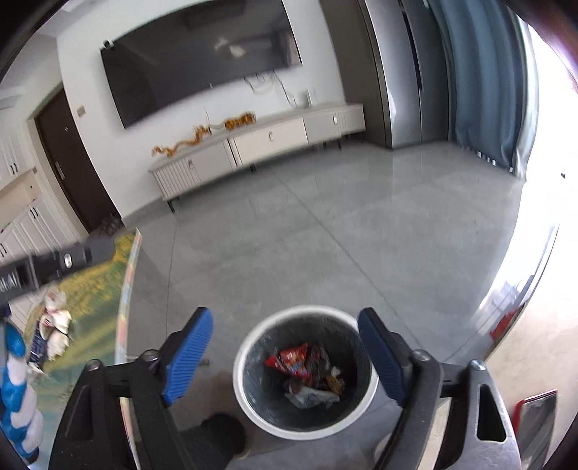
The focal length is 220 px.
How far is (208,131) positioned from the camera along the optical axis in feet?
4.966

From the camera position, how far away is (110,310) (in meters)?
0.259

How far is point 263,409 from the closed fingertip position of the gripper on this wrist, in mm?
316

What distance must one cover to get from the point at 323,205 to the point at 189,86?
1.413m

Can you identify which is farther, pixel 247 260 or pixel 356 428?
pixel 247 260

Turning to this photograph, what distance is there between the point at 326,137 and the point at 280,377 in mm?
1767

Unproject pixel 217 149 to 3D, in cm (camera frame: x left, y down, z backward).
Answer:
(49.7, -74.9, -145.8)

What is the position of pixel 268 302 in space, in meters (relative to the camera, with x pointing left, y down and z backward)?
(0.058, 0.181, -0.788)

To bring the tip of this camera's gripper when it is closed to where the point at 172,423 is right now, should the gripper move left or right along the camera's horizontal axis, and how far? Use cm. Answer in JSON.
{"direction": "left", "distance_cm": 3.3}

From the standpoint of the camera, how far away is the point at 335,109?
152.4 cm

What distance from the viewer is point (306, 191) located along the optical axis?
133.3cm

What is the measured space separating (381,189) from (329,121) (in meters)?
0.843

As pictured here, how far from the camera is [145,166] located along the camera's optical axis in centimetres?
155.3

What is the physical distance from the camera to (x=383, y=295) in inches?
27.54

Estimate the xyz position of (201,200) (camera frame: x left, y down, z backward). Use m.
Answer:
(0.655, -0.406, -1.625)

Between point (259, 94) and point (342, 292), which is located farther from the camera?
point (259, 94)

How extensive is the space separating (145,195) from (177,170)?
0.572 meters

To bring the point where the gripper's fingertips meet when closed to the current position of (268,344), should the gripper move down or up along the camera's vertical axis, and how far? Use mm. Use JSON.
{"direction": "down", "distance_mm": 154}

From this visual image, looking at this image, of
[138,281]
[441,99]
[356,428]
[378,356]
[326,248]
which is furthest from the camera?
[441,99]

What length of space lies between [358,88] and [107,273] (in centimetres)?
210.2

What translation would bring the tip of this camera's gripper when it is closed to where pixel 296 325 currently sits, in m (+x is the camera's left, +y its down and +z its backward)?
(-0.022, 0.112, -0.307)

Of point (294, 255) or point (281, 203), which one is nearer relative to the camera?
point (294, 255)

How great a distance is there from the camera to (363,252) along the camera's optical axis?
861 mm

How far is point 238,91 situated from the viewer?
145.9cm

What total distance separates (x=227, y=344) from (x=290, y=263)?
409 mm

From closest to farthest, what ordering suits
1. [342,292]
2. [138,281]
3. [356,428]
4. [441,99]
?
[356,428]
[342,292]
[138,281]
[441,99]

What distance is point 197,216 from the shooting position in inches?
56.45
